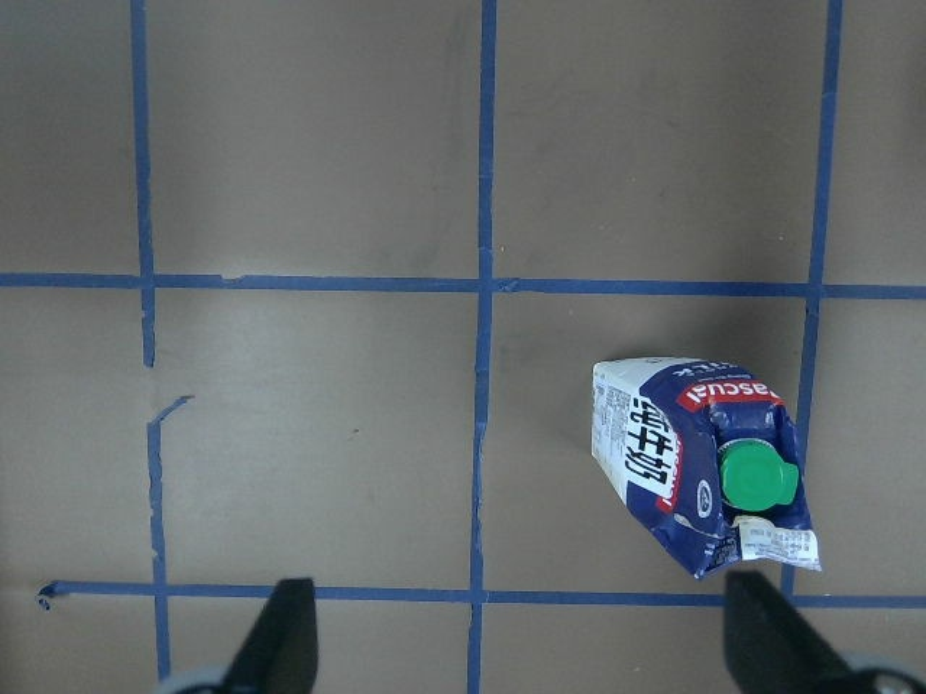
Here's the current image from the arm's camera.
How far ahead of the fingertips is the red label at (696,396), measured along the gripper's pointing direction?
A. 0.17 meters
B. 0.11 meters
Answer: A.
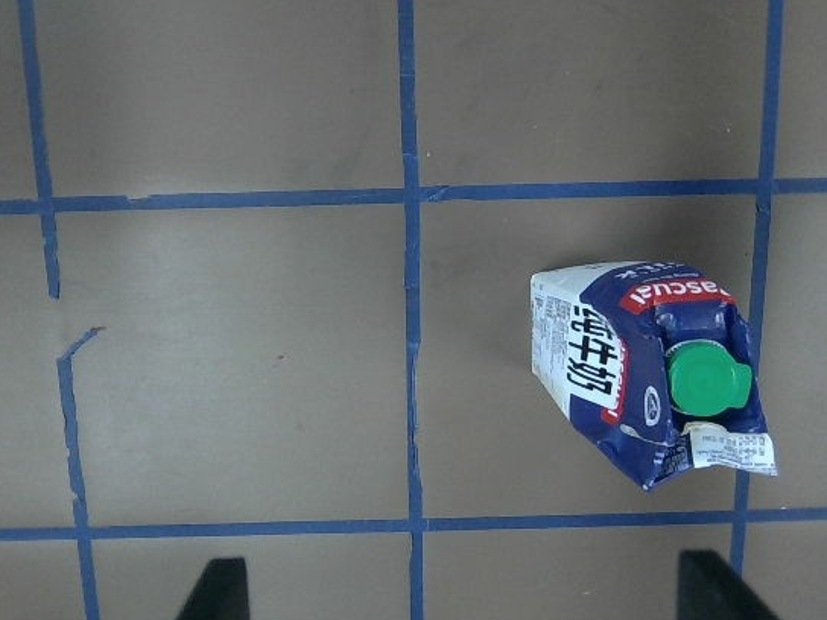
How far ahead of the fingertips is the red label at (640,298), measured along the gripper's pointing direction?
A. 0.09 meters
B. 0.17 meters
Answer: B.
